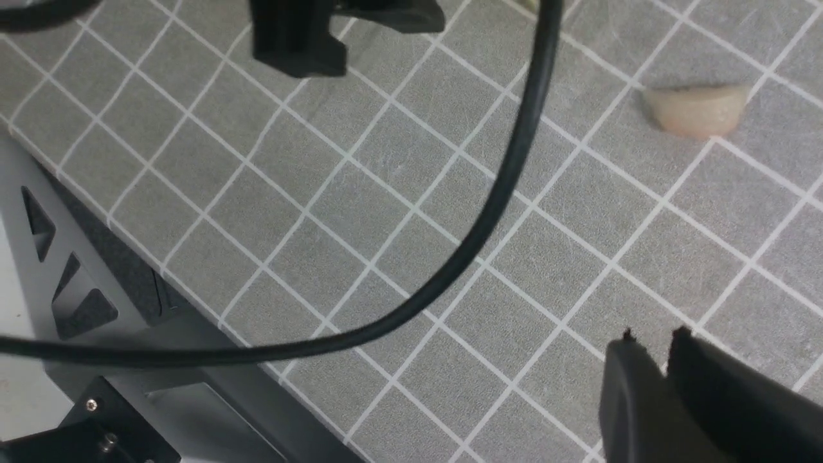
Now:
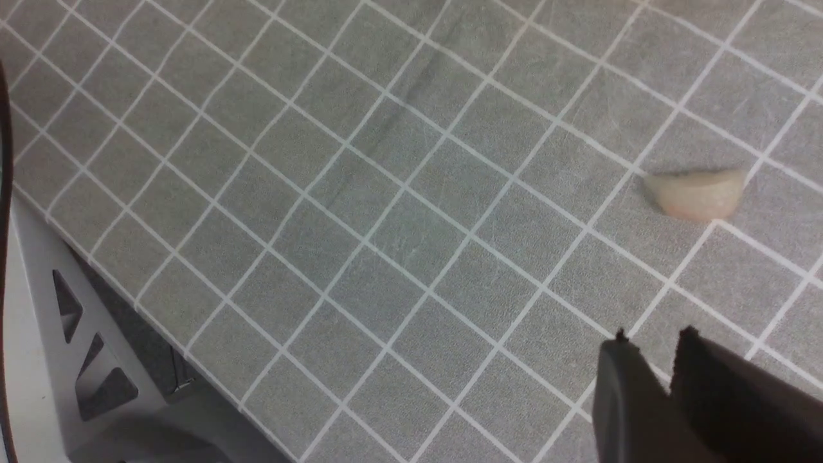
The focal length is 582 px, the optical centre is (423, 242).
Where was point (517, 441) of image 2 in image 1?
[502, 356]
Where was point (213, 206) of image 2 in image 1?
[187, 116]
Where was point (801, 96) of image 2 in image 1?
[812, 8]
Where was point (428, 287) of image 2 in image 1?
[414, 204]
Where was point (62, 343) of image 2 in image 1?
[35, 261]
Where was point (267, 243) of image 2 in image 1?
[245, 157]
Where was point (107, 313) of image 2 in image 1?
[82, 233]
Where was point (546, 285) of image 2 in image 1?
[536, 204]
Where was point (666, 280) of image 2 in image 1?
[660, 199]
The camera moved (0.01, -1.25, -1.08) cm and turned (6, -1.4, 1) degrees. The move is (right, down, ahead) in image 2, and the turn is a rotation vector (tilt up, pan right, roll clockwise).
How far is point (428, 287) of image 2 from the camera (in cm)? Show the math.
Match in image 1: (414, 204)
Lens distortion: small
With the camera's turn undone = (414, 204) rotated by (-6, 1.4, -1) degrees = (428, 265)
Parallax in y = 265 − 287 = -22 px
Pixels from centre = 265 − 242 = 23 px
Depth = (focal length × move down − pixels from centre × move ahead) / parallax = (582 × (-1.25) − 23 × (-1.08)) / (-22) = (-727.5 − (-24.84)) / (-22) = -702.66 / (-22) = 31.9 cm
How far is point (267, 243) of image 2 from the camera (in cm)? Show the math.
Match in image 1: (245, 157)
Lens distortion: small
With the camera's turn undone = (245, 157) rotated by (-6, 1.4, -1) degrees = (261, 222)
Parallax in y = 222 − 243 = -21 px
Pixels from centre = 222 − 242 = -20 px
Depth = (focal length × move down − pixels from centre × move ahead) / parallax = (582 × (-1.25) − (-20) × (-1.08)) / (-21) = (-727.5 − 21.6) / (-21) = -749.1 / (-21) = 35.7 cm
